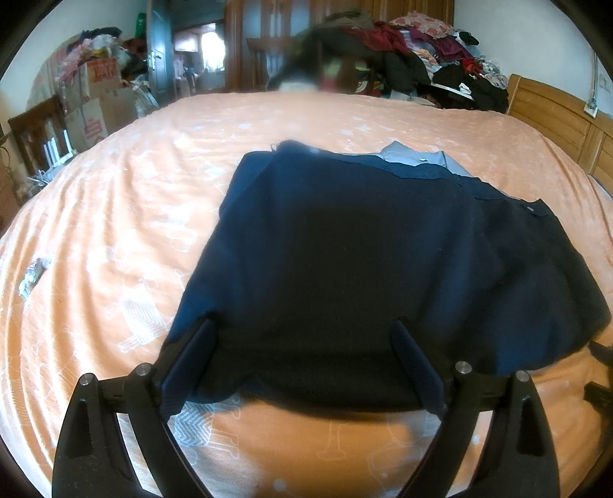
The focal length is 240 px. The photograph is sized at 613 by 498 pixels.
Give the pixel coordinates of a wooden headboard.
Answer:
(556, 115)

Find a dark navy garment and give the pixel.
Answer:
(364,249)

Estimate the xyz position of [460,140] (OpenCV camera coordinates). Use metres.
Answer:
(0.458, -0.352, 0.532)

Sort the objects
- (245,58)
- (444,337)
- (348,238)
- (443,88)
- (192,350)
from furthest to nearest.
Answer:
(245,58), (443,88), (348,238), (444,337), (192,350)

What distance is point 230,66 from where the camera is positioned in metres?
1.407

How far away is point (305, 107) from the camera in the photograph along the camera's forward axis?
0.577 meters

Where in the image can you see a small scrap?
(35, 276)

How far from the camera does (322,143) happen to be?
0.366 metres

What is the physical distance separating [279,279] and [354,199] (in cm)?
8.2

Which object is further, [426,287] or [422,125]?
[422,125]

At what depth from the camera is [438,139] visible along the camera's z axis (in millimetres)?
490

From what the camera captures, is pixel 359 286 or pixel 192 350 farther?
pixel 359 286

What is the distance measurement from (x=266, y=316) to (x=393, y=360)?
0.062 meters

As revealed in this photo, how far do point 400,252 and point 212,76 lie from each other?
237.7cm

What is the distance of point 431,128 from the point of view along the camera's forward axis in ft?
1.874

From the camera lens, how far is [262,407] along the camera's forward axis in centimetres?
8.7

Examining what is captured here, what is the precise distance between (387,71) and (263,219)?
1.563 m

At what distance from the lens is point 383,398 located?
0.267ft

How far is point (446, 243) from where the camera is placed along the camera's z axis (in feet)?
0.448

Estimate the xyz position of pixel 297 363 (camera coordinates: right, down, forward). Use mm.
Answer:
(-3, 44, 94)

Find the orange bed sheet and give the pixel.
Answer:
[115,230]
